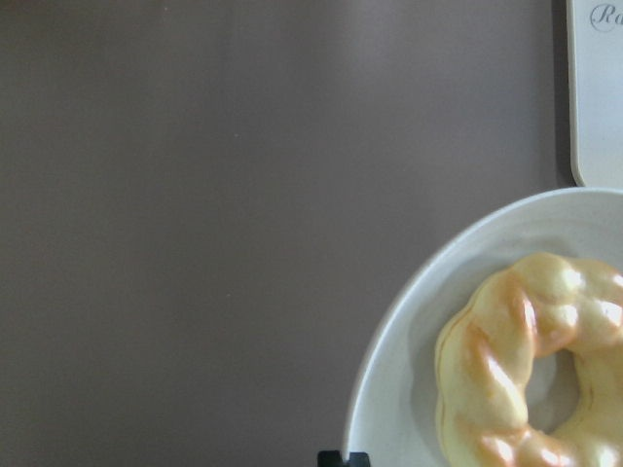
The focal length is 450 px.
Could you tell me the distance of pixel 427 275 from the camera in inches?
6.93

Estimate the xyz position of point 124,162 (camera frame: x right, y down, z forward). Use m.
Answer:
(-0.131, -0.051, 0.315)

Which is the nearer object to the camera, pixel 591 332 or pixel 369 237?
pixel 591 332

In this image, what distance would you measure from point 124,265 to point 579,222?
0.268m

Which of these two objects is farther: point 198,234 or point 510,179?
point 510,179

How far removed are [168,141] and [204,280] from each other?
102 millimetres

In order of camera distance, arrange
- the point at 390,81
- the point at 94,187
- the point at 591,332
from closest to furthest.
the point at 591,332 < the point at 94,187 < the point at 390,81

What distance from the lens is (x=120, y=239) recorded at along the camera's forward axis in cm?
30.8

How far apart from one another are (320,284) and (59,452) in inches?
7.90

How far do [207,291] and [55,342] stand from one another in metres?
0.101

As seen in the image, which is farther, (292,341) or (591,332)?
(292,341)

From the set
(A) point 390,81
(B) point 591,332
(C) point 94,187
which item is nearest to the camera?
(B) point 591,332

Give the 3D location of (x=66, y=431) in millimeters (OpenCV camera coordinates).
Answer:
(-157, 125, 289)

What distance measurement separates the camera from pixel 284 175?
334 mm

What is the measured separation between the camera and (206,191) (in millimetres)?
322

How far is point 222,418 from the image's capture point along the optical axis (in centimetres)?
30.6

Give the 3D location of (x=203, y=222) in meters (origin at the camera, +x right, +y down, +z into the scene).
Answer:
(-0.076, -0.010, 0.320)

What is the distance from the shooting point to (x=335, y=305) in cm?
32.9

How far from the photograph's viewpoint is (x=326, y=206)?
1.105ft

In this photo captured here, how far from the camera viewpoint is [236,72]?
1.104 ft

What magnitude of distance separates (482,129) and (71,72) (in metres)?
0.312

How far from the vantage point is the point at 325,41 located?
35.2cm

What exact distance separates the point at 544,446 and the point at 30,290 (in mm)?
301
